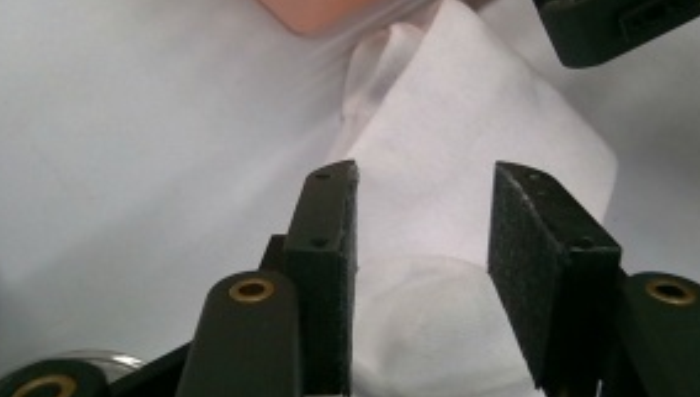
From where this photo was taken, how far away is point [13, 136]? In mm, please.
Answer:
158
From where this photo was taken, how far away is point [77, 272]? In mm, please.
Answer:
145
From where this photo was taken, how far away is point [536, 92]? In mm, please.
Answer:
177
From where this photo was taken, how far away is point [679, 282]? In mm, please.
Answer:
70
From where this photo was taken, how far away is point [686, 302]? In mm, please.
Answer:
66
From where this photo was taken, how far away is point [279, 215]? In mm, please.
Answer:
166
